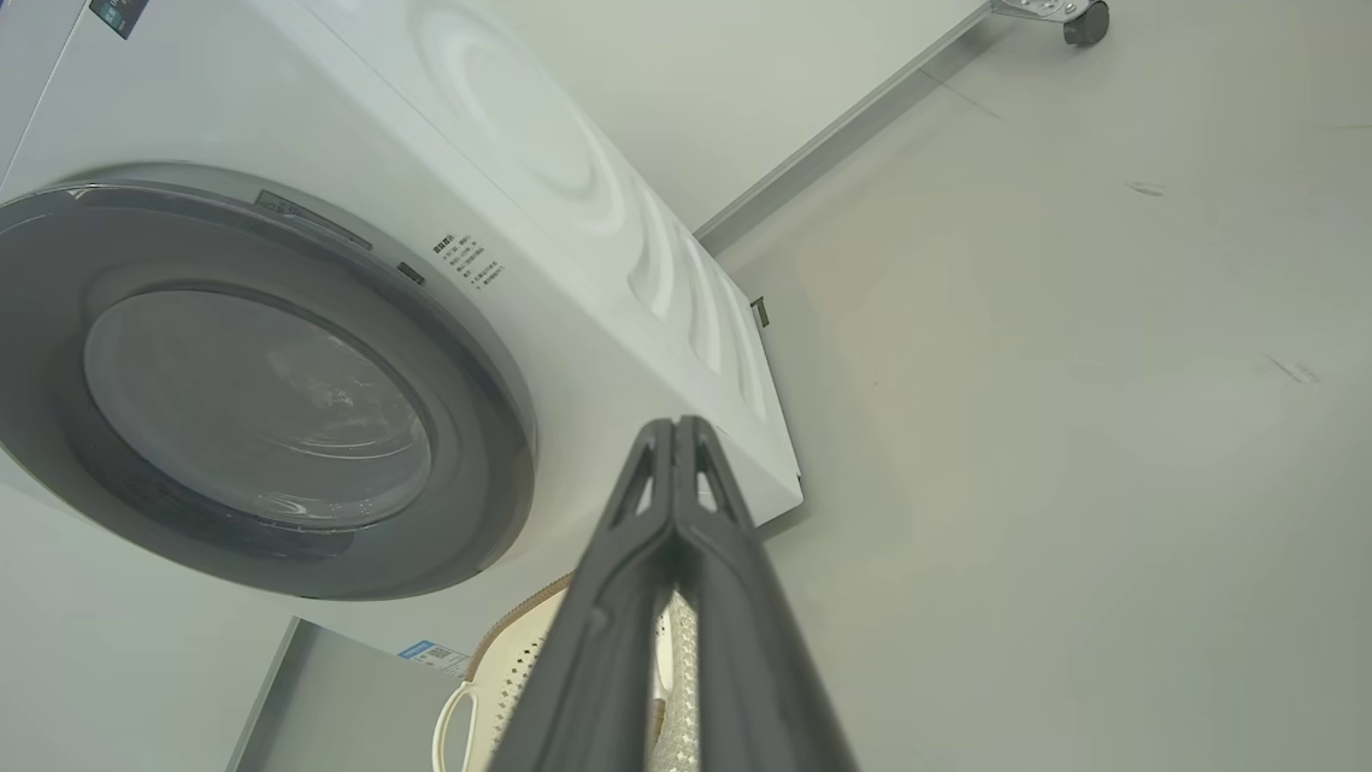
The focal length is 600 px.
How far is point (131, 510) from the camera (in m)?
0.563
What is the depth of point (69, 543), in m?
1.107
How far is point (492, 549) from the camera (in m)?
0.587
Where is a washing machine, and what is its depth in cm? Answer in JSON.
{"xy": [321, 301], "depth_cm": 42.4}
